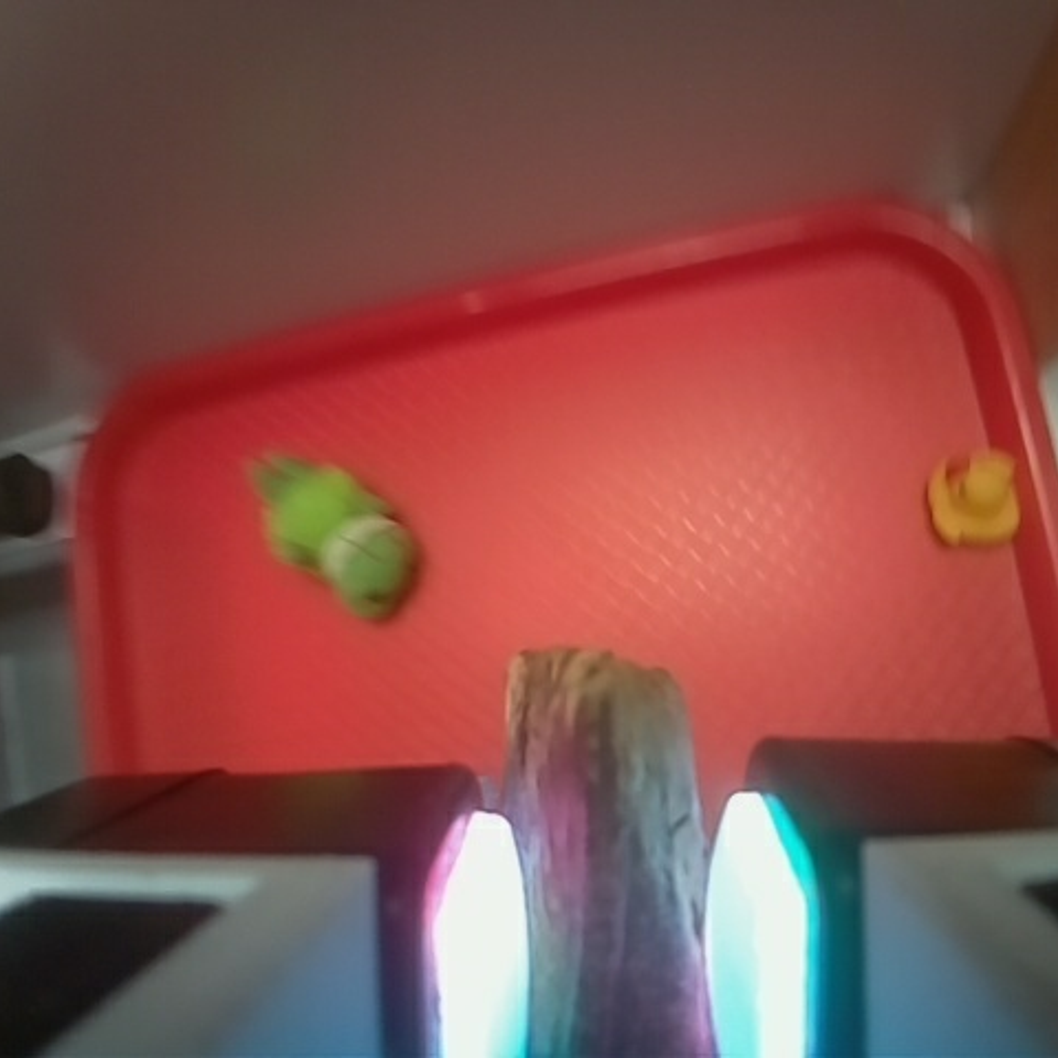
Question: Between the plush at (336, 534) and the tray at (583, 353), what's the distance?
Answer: Roughly 11.7 cm.

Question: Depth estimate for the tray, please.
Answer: Roughly 28.6 cm.

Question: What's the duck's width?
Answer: Roughly 2.8 cm.

